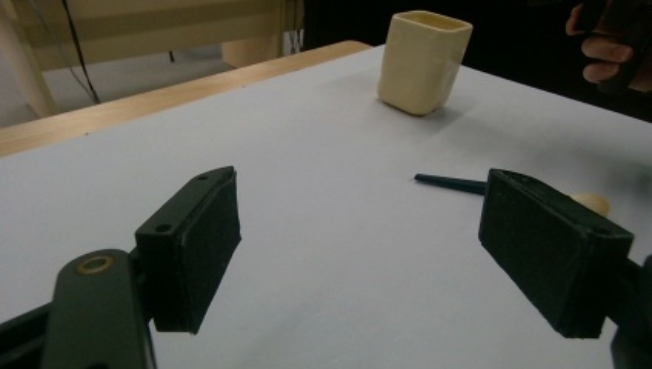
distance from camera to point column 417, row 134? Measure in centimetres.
40.6 cm.
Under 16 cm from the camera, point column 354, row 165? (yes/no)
No.
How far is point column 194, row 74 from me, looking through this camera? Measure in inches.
83.6 in.
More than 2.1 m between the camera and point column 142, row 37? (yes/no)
No.
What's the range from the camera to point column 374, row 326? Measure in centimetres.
20.8 cm.
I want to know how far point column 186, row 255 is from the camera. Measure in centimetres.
6.4 cm.
